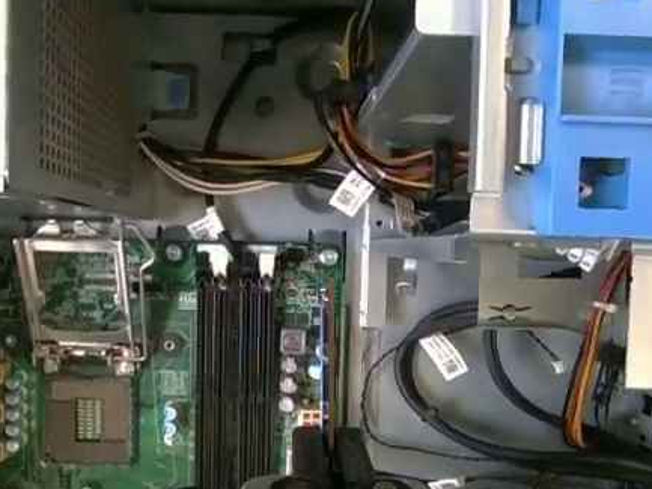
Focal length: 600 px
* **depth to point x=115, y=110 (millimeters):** 223
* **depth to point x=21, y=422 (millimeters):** 267
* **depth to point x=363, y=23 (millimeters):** 233
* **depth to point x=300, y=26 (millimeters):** 288
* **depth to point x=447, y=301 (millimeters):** 298
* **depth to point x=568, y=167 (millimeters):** 130
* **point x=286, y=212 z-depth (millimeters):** 289
